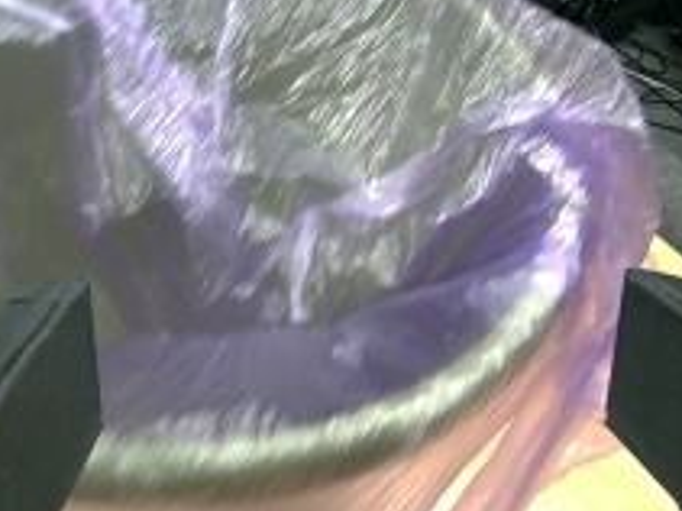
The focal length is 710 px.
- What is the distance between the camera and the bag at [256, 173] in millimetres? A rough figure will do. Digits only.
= 185
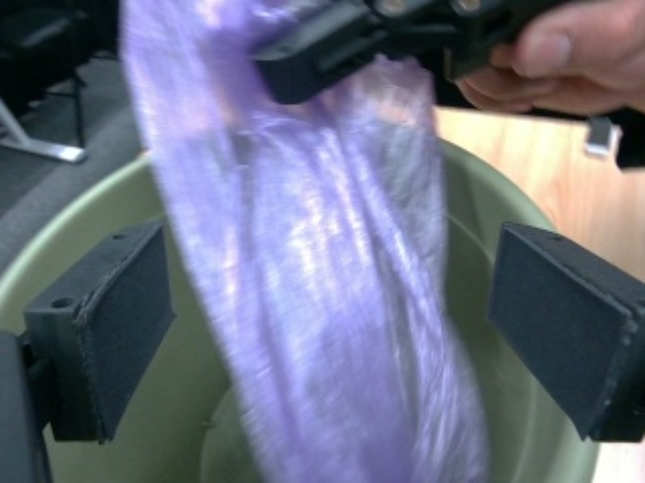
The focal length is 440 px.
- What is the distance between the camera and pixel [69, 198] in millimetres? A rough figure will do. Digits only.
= 1566
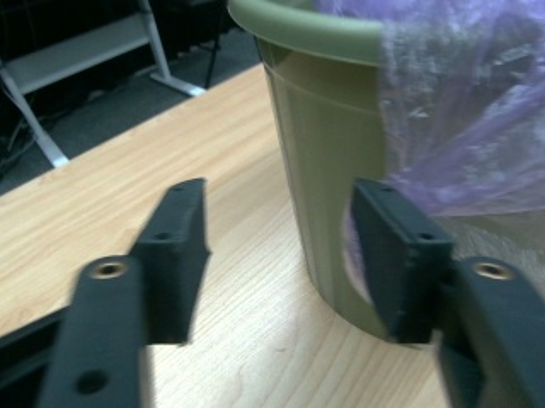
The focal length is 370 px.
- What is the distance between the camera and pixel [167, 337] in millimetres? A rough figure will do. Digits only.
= 85
